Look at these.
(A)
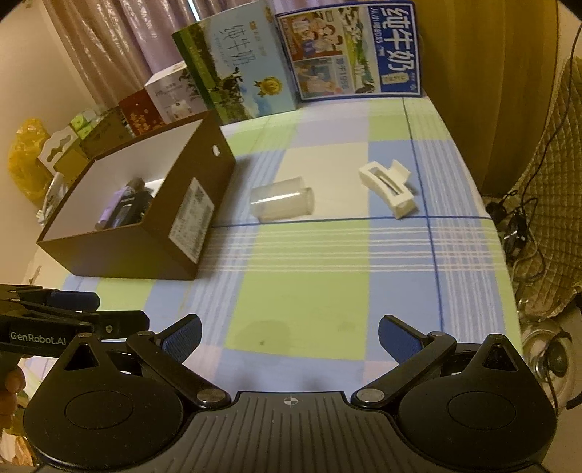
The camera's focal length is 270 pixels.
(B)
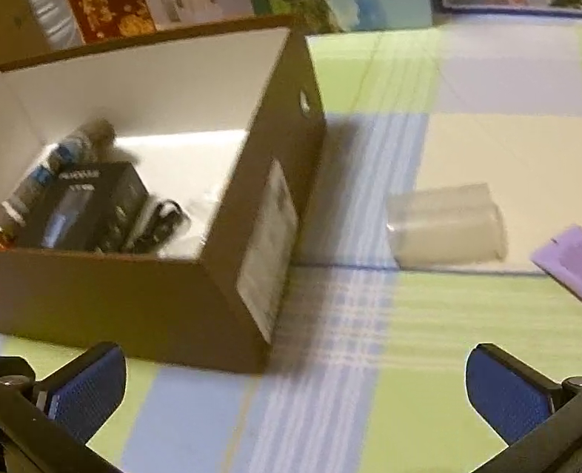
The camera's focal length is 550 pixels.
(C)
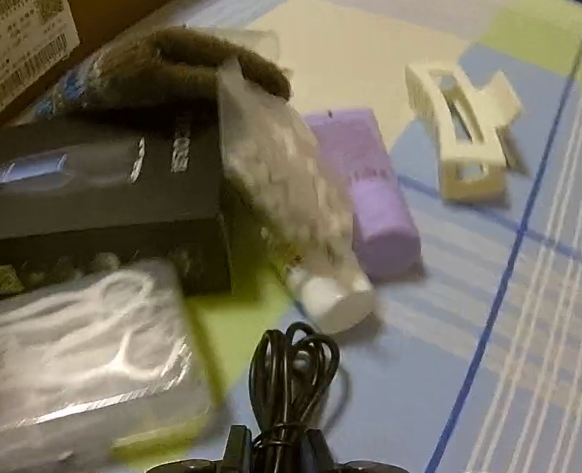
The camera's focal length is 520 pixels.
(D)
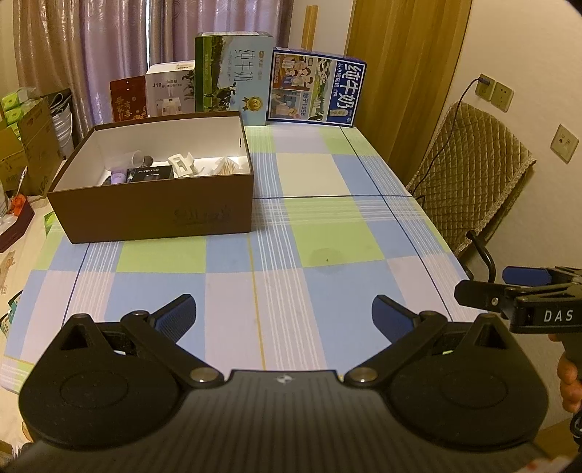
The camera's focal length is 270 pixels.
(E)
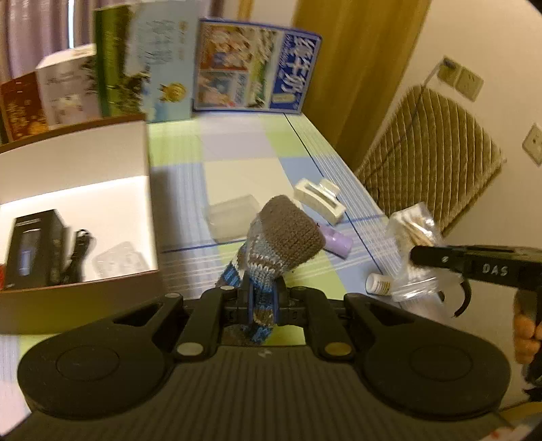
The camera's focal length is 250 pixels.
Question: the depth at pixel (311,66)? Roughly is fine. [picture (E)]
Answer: Around 528 mm

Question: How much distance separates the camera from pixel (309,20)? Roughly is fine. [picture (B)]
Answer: Around 600 mm

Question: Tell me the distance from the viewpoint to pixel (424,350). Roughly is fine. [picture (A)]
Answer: Around 76 mm

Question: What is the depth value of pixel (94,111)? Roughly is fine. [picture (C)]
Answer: Around 220 mm

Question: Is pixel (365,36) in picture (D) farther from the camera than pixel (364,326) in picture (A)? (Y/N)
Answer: Y

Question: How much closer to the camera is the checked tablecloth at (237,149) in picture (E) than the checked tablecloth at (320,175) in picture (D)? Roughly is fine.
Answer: 123 mm

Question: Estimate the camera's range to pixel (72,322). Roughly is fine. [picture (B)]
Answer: Around 348 mm

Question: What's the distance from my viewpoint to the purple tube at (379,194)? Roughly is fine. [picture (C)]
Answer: Around 209 mm

